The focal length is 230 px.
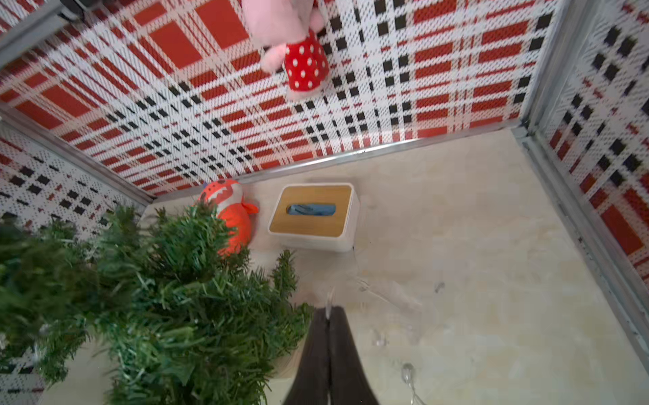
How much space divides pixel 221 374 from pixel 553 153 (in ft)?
2.190

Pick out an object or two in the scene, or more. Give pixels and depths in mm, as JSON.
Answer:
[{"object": "tissue box", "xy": [313, 216], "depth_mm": 468}]

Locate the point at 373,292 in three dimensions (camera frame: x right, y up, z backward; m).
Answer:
(0.084, -0.157, -0.407)

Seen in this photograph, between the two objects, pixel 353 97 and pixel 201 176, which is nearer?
pixel 353 97

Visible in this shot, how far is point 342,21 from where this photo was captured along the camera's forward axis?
16.14 inches

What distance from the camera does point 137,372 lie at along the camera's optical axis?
179mm

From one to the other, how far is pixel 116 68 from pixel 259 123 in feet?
1.013

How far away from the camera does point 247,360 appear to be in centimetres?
19.2

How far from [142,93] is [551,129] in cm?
91.6

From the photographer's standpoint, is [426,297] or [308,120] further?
[308,120]

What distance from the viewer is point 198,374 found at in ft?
0.559

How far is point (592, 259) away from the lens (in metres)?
0.343

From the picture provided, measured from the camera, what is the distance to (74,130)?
0.629 m

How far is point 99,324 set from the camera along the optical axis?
0.586 feet

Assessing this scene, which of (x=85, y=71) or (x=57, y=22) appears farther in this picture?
(x=85, y=71)

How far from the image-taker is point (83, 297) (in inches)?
6.48

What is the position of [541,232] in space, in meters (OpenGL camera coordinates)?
(0.349, -0.051, -0.368)

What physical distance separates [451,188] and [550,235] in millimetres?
164
